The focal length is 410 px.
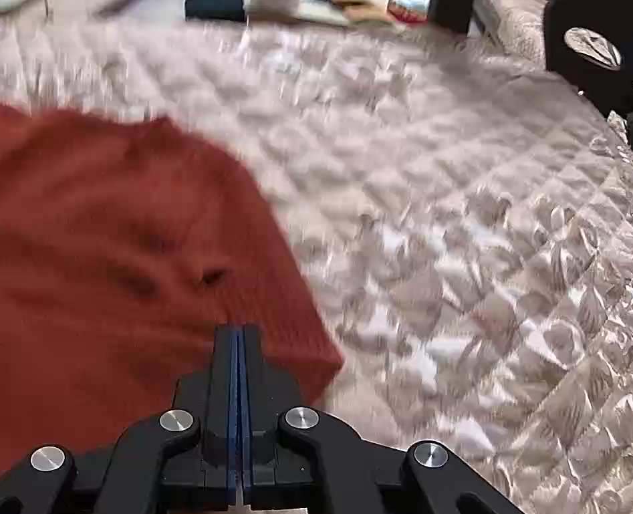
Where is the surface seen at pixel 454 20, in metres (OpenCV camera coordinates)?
(0.137, -0.209, 0.317)

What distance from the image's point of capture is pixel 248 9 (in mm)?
1040

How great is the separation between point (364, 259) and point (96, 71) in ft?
0.790

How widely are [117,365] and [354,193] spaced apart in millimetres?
143

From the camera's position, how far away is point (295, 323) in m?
0.151

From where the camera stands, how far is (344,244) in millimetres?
194

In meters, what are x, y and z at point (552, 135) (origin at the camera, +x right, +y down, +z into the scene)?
(0.192, -0.090, 0.278)

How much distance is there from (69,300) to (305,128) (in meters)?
0.165

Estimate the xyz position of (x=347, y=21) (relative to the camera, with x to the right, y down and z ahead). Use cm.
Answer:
(11.4, -64.7, 101.2)

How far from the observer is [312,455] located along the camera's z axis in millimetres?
71

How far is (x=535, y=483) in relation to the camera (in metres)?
0.140

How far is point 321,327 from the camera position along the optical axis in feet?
0.504

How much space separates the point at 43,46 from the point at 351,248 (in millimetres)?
331

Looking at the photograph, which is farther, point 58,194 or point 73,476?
point 58,194

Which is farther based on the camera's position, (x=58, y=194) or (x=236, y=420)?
(x=58, y=194)

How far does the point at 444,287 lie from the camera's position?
0.189 metres

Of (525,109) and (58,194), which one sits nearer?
(58,194)

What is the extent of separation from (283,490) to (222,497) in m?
0.011

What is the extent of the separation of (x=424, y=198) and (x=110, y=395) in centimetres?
18.0

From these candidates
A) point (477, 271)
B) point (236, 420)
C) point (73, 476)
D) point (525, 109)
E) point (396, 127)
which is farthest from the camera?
point (525, 109)

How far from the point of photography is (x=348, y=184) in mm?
218

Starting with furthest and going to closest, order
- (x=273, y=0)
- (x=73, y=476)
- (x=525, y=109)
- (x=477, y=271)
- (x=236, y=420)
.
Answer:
(x=273, y=0), (x=525, y=109), (x=477, y=271), (x=236, y=420), (x=73, y=476)

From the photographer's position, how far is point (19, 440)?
4.05 inches
